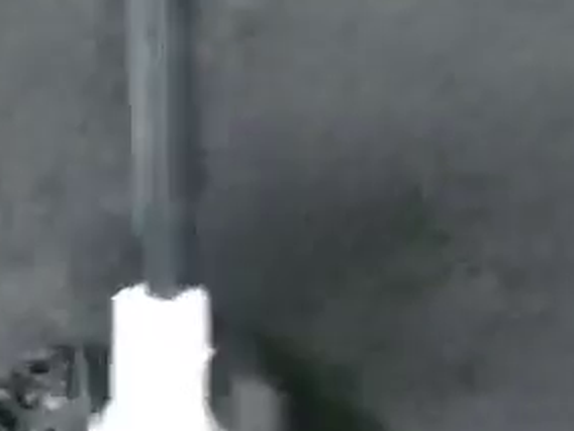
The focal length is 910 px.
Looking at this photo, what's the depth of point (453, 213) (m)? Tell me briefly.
It's roughly 0.110 m from the lens.
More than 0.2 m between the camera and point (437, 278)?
no
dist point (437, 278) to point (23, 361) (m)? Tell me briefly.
0.055 m or so.
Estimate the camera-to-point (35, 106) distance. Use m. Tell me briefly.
The depth is 0.102 m.
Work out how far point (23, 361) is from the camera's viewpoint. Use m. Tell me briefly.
About 0.119 m from the camera.
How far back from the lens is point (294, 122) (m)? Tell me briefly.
The camera is 0.103 m from point (294, 122).
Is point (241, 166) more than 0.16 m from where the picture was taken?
no
